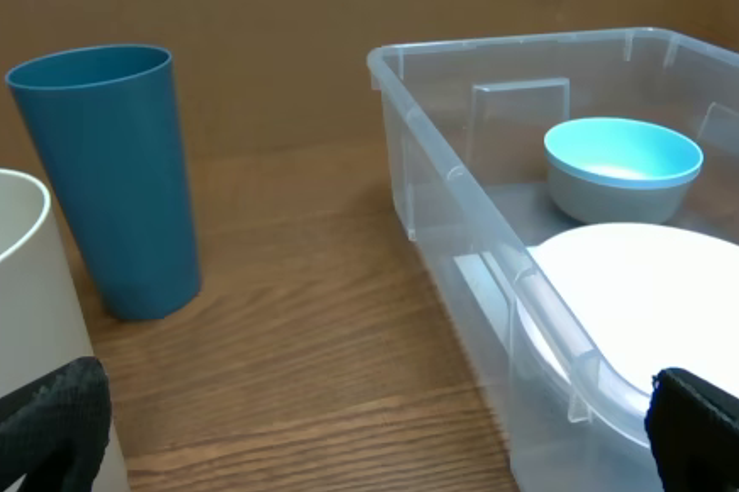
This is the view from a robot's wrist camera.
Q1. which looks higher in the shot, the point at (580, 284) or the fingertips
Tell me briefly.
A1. The point at (580, 284) is higher in the shot.

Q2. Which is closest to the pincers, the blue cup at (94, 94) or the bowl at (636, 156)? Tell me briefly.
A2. It would be the blue cup.

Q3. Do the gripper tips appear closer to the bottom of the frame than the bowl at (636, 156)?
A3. Yes.

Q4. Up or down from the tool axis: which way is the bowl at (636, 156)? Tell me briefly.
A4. Move the gripper down.

